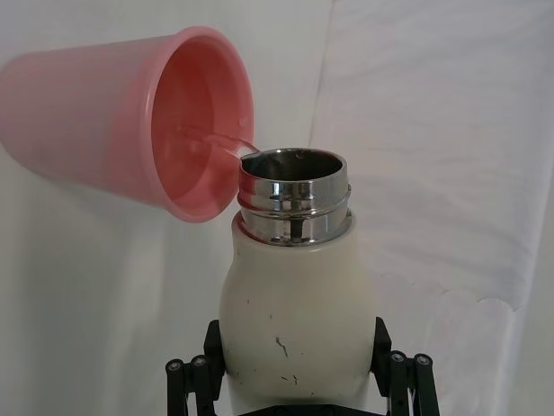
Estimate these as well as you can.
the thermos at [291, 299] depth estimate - 12.8 centimeters.
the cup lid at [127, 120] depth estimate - 10.6 centimeters.
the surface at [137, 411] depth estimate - 25.0 centimeters.
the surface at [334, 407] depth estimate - 12.6 centimeters.
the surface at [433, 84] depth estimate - 47.0 centimeters.
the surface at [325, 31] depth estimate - 52.8 centimeters.
